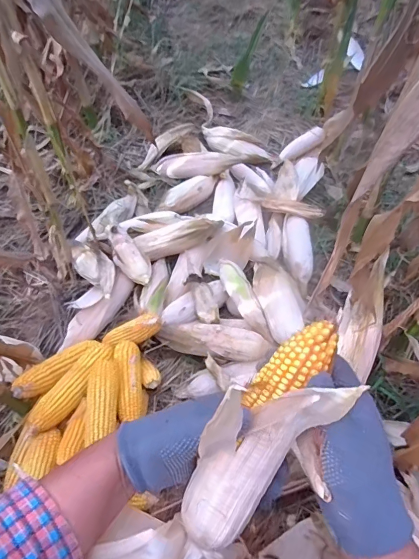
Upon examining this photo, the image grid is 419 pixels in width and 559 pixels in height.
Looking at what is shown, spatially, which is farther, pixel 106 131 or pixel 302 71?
pixel 302 71

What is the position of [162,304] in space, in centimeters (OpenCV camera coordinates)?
(-11.2, 5.9, 92.1)

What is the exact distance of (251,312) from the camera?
2.843 ft

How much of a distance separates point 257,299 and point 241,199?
35.3 centimetres

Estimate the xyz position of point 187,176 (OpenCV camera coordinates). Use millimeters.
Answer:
(-68, -319, 1208)

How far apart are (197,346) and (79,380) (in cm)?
24.3

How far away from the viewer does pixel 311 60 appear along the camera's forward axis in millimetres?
1769

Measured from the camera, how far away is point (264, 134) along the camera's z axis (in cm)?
137.0

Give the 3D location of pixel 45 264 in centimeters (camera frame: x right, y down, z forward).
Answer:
(-42.7, -4.0, 101.1)

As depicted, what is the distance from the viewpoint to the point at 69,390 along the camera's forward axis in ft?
2.44

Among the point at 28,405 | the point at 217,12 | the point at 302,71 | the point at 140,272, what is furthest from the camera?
the point at 217,12

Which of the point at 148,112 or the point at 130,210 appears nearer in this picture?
the point at 130,210

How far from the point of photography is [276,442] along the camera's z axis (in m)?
0.30

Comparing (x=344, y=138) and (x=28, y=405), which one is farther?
(x=344, y=138)

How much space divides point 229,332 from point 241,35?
1561 mm

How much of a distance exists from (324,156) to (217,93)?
55.4cm

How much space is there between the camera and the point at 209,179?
1.17 m

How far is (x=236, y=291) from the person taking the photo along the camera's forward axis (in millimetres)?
909

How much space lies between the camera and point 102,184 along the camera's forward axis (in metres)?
1.19

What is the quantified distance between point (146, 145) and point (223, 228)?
52.9 centimetres

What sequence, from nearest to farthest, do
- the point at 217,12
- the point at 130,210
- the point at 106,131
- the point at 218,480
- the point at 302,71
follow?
the point at 218,480
the point at 130,210
the point at 106,131
the point at 302,71
the point at 217,12

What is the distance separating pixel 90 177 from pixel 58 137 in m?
0.17

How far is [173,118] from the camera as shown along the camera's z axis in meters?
1.43
